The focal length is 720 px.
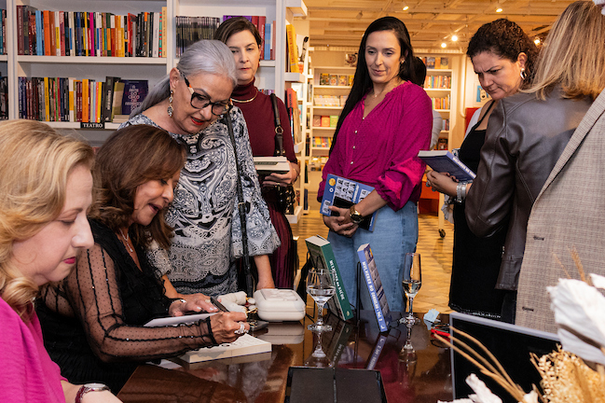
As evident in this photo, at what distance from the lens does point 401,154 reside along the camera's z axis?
328 centimetres

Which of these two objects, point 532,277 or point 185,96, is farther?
point 185,96

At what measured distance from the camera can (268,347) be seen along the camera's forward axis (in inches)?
76.5

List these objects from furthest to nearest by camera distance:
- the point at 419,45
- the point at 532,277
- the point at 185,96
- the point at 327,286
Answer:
the point at 419,45, the point at 185,96, the point at 327,286, the point at 532,277

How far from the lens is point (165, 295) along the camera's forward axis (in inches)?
91.5

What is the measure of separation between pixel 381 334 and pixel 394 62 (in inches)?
62.6

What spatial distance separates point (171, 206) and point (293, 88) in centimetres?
258

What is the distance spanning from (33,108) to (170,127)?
2297 mm

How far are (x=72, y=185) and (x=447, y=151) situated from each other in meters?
1.99

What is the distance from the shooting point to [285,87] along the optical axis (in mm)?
4596

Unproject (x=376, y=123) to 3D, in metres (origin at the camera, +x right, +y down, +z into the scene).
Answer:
(0.34, -0.36, 3.36)

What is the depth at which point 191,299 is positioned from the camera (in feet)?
7.15

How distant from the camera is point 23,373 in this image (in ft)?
3.41

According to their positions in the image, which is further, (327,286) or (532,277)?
(327,286)

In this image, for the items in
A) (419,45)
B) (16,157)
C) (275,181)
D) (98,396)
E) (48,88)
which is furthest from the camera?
(419,45)

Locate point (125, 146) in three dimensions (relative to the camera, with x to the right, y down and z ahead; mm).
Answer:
(-526, -161, 2117)

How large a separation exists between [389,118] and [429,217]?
33.7 feet

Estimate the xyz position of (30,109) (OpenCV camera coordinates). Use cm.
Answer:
(-175, -59, 458)

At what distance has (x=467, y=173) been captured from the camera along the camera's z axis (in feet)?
9.63

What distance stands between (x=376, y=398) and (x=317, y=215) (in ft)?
36.9

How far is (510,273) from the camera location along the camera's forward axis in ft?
7.65

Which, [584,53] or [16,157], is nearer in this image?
[16,157]

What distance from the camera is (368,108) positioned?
3463mm
